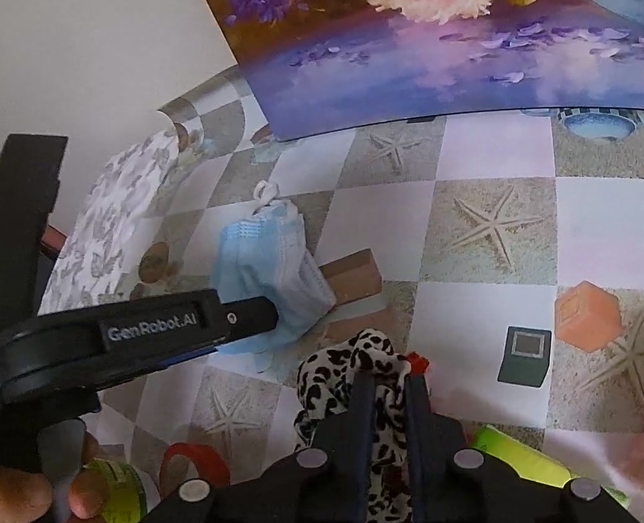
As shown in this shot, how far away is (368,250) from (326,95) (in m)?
0.123

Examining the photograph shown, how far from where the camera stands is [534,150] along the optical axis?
0.588 feet

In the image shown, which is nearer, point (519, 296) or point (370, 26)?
point (519, 296)

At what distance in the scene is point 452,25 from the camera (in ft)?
0.579

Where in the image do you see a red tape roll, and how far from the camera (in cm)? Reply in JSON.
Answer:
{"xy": [200, 463], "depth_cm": 18.5}

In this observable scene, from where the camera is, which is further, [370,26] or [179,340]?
[370,26]

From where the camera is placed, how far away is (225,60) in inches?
14.90

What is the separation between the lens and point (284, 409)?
0.189 meters

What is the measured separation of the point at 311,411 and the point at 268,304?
0.073m

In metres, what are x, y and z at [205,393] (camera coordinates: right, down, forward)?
(-0.077, 0.082, 0.224)

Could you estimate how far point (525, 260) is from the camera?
0.156 meters

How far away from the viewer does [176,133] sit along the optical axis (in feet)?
1.501

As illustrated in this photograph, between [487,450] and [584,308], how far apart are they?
0.246 ft

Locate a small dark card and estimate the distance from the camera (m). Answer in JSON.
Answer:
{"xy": [526, 353], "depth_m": 0.138}

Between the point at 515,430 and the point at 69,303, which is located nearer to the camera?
the point at 515,430

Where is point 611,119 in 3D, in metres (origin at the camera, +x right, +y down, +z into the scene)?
(0.162, -0.087, 0.161)

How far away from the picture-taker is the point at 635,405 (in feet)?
0.336

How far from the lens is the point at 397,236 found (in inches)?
7.89

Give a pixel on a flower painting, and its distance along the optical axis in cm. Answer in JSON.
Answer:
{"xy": [501, 4], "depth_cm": 15.3}

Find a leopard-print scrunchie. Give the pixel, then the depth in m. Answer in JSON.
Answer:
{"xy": [340, 375], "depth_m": 0.133}

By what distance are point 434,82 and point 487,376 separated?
0.174m
